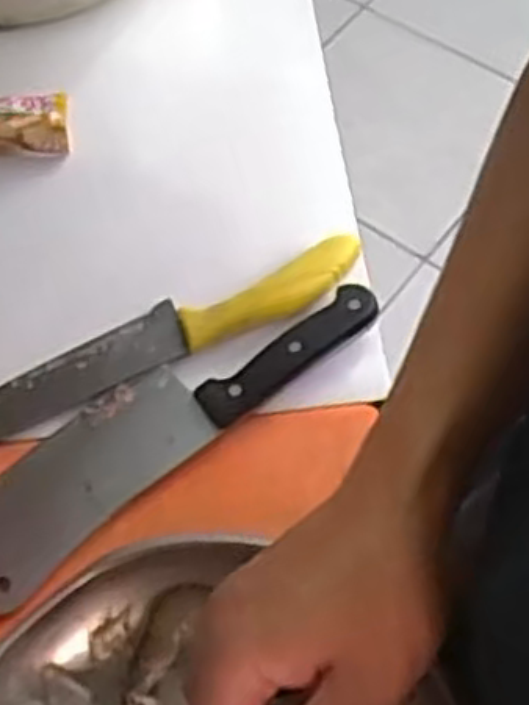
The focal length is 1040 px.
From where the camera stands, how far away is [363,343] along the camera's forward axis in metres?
0.645

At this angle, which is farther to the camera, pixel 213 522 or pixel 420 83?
pixel 420 83

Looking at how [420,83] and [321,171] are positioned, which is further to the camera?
[420,83]

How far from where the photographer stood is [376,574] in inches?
15.37

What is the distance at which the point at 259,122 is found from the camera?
75.3cm

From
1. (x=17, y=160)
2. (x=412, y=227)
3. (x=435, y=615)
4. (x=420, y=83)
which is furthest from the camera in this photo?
(x=420, y=83)

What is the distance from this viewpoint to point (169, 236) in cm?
74.6

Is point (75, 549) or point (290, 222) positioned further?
point (290, 222)

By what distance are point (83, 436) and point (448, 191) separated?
1.234m

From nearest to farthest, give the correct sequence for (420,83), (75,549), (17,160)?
(75,549), (17,160), (420,83)

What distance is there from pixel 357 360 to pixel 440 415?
0.796ft

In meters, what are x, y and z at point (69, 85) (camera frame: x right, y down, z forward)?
(-0.144, -0.197, 0.747)

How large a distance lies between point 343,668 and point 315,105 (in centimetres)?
47.0

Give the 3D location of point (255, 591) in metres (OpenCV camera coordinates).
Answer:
(-0.004, 0.088, 0.400)

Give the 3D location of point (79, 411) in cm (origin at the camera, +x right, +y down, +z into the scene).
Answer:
(-11.2, 3.5, 63.0)

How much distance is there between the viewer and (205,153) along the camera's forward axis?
2.445 ft

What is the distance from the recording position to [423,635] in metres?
0.392

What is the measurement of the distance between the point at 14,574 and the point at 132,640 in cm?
8.0

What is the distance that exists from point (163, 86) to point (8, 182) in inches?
5.26

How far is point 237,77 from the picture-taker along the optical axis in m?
0.760

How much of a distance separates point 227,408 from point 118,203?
7.88 inches

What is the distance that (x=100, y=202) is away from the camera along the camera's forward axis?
0.736 m

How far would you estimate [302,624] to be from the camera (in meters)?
0.388
